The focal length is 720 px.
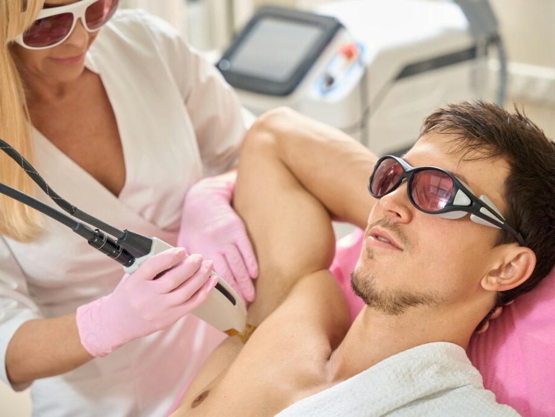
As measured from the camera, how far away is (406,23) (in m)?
2.60

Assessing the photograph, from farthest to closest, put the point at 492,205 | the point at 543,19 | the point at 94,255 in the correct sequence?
1. the point at 543,19
2. the point at 94,255
3. the point at 492,205

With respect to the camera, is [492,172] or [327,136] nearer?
[492,172]

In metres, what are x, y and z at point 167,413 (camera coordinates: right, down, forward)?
(-0.24, 0.45, 1.60)

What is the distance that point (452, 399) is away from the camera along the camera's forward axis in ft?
3.80

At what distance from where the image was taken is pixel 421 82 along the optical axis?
8.23ft

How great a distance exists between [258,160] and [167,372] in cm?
53

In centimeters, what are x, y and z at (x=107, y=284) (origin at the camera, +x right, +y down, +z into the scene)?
(-38, 17, 161)

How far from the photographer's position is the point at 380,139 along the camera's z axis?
8.20ft

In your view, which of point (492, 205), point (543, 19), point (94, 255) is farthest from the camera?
point (543, 19)

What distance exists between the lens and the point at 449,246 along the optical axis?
1.20 meters

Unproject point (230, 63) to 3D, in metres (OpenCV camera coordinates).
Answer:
(-0.17, -0.52, 2.60)

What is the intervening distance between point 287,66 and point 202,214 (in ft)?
3.54

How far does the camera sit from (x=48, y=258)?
1.50m

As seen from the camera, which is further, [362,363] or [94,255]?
[94,255]

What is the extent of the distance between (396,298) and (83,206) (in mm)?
696

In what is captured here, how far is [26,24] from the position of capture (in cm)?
125

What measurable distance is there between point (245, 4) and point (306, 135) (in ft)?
7.68

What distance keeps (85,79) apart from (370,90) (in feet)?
3.61

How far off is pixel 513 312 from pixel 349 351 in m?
0.32

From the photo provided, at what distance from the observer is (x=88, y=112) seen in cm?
159

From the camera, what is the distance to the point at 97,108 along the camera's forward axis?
5.27 feet

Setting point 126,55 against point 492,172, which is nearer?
point 492,172
